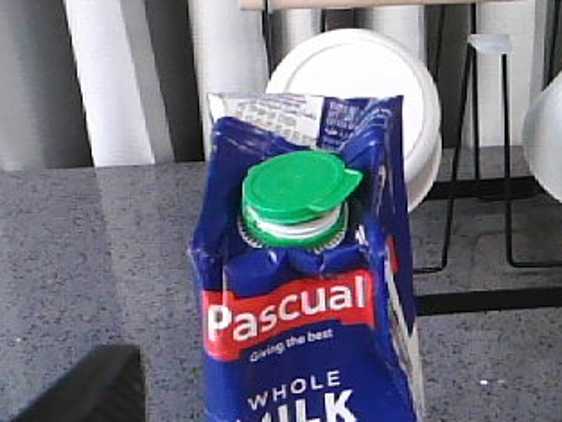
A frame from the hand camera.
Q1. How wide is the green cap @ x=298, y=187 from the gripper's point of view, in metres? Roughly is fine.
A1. 0.03 metres

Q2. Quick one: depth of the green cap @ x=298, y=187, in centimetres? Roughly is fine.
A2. 25 centimetres

